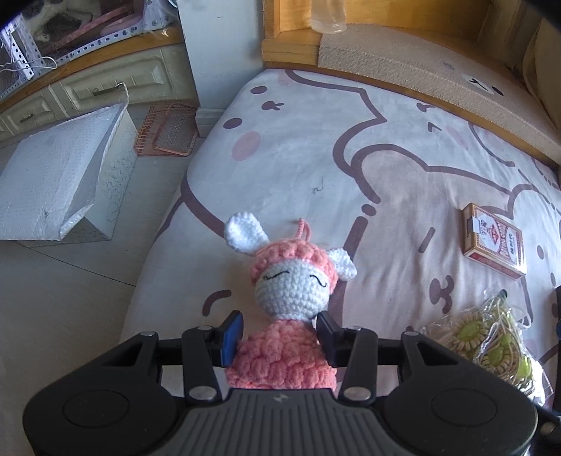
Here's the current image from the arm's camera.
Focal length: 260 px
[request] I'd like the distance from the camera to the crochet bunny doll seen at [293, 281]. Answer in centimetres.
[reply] approx. 13 cm
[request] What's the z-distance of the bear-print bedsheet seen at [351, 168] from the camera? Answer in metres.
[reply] approx. 0.25 m
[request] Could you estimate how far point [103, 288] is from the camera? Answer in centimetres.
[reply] approx. 38 cm
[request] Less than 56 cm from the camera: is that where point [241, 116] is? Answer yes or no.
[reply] yes
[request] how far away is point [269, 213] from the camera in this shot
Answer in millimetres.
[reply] approx. 231 mm
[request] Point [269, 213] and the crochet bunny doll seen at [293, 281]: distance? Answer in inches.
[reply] approx. 4 in
